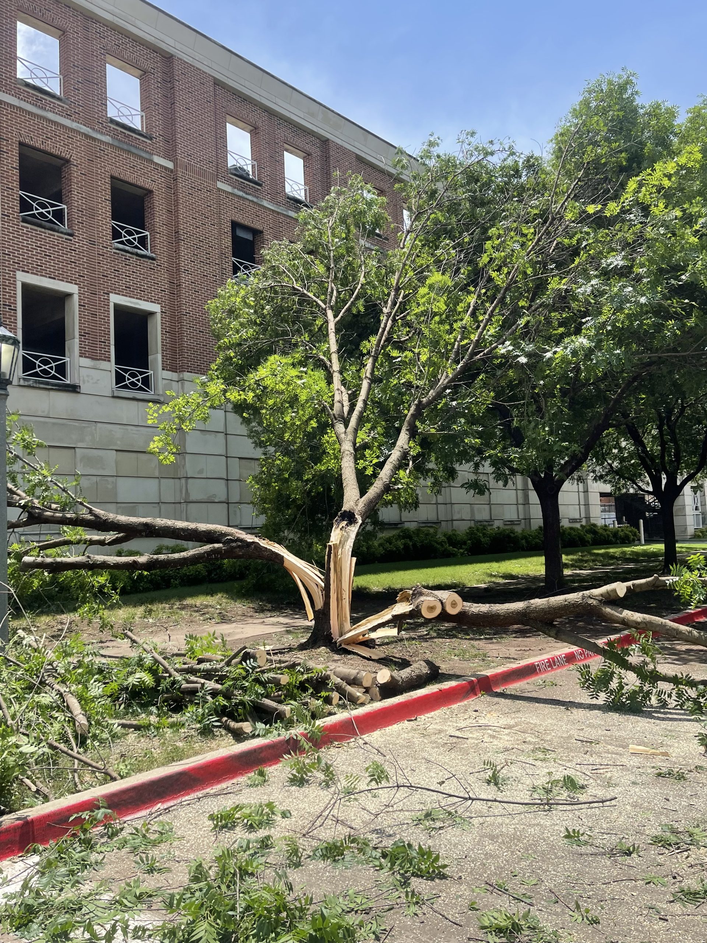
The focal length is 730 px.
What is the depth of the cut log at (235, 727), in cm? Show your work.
Opposite edges: (220, 721), (253, 727)
Physical size ≈ 27.2 cm
Apparent size = √((253 − 220)² + (727 − 721)²) = 34 px
Distance = focal length × physical size / apparent size = 730 × 27.2 / 34 = 584.0 cm
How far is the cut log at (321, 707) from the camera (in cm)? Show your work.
Opposite edges: (300, 701), (336, 713)
Physical size ≈ 32.4 cm
Apparent size = √((336 − 300)² + (713 − 701)²) = 38 px
Distance = focal length × physical size / apparent size = 730 × 32.4 / 38 = 622.4 cm
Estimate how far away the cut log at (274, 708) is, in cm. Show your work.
Opposite edges: (252, 700), (291, 714)
Physical size ≈ 34.2 cm
Apparent size = √((291 − 252)² + (714 − 700)²) = 41 px
Distance = focal length × physical size / apparent size = 730 × 34.2 / 41 = 608.9 cm
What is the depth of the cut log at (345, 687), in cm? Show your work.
Opposite edges: (327, 675), (369, 702)
Physical size ≈ 45.5 cm
Apparent size = √((369 − 327)² + (702 − 675)²) = 50 px
Distance = focal length × physical size / apparent size = 730 × 45.5 / 50 = 664.3 cm
